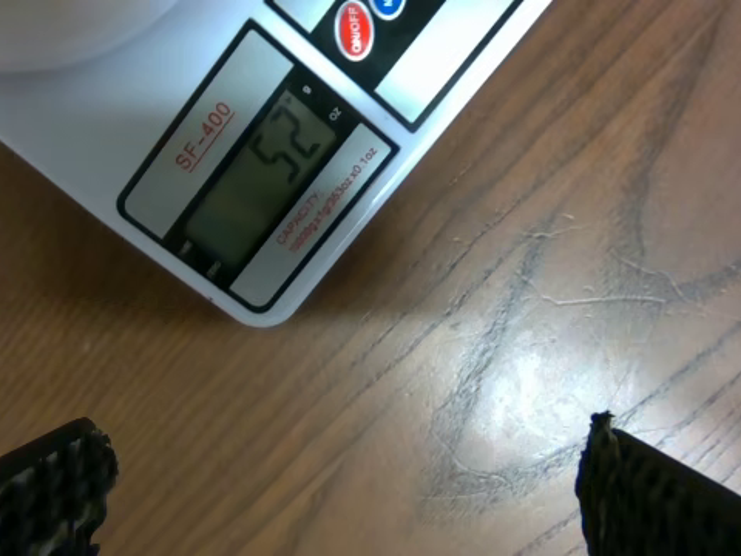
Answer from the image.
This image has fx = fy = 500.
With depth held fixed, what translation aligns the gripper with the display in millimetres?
left 30, up 27

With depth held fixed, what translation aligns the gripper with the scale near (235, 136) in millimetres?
left 33, up 45

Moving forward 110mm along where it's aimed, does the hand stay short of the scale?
No.

